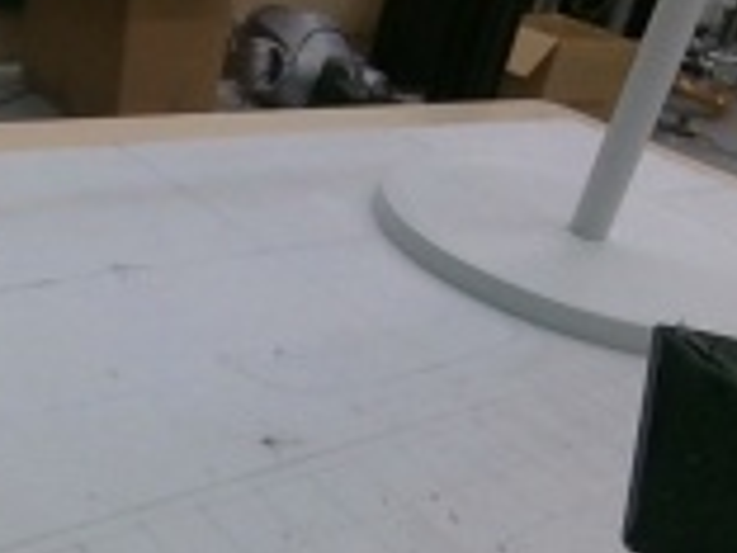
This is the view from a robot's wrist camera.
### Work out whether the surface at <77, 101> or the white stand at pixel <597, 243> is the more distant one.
surface at <77, 101>

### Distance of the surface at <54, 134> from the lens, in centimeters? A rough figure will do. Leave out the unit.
52

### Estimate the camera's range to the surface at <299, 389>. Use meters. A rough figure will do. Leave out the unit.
0.35

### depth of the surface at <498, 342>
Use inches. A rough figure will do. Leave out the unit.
17

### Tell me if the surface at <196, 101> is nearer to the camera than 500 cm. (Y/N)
Y

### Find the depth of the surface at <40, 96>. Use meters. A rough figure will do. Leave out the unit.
2.46

